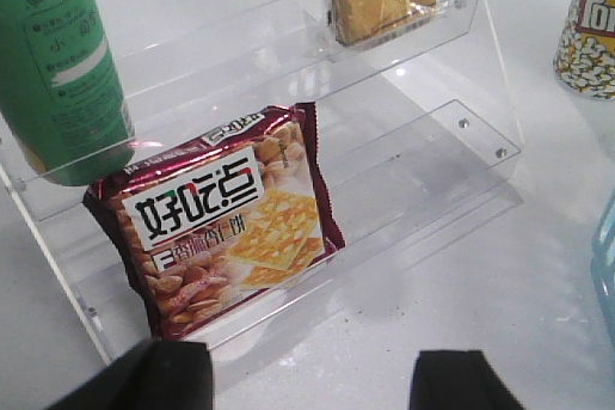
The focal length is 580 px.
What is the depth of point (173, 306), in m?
0.365
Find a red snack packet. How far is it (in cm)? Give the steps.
Location: (222, 216)
Edge pixels: (125, 267), (316, 166)
Size in pixels = √((316 − 125)² + (267 − 166)²) = 216 px
Real size ≈ 13.4 cm
Depth = focal length × real size / size in pixels = 580 × 13.4 / 216 = 36.0 cm
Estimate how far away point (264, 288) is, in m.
0.402
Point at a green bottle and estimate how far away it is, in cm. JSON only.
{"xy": [36, 43], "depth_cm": 27.8}
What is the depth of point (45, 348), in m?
0.402
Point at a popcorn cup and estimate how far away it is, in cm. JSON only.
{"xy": [607, 19], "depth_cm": 49.9}
